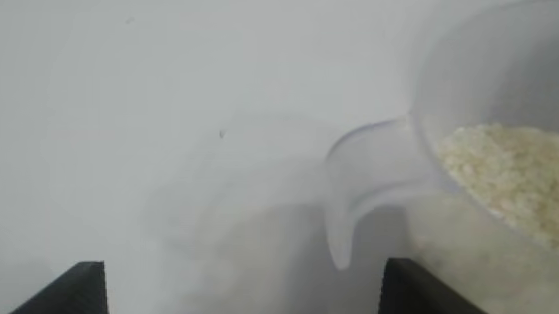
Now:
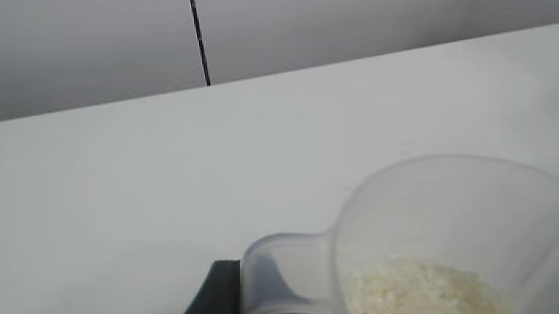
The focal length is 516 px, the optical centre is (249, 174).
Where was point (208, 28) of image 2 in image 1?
out of view
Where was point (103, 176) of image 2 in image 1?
[32, 17]
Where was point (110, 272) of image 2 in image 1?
[44, 107]
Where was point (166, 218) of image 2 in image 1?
[103, 51]
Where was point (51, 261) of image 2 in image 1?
out of view
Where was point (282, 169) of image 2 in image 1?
out of view
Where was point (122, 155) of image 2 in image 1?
out of view
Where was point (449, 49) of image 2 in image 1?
out of view
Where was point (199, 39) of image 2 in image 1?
out of view
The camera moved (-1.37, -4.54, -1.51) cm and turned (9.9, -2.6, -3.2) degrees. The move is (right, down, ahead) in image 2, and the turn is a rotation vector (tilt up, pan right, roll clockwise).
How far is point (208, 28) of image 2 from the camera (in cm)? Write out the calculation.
In image 1: out of view, so can't triangulate
Estimated depth ≈ 46.8 cm
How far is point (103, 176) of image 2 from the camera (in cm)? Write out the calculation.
In image 1: (32, 17)
Lens distortion: small
Without the rotation = (32, 17) rotated by (-9.9, 2.6, 3.2) degrees = (73, 102)
Parallax in y = 102 - 176 = -74 px
Pixels from centre = 102 - 174 = -72 px
Depth = (focal length * move down - pixels from centre * move ahead) / parallax = (516 * (-4.54) - (-72) * (-1.51)) / (-74) = (-2342.64 - 108.72) / (-74) = -2451.36 / (-74) = 33.1 cm
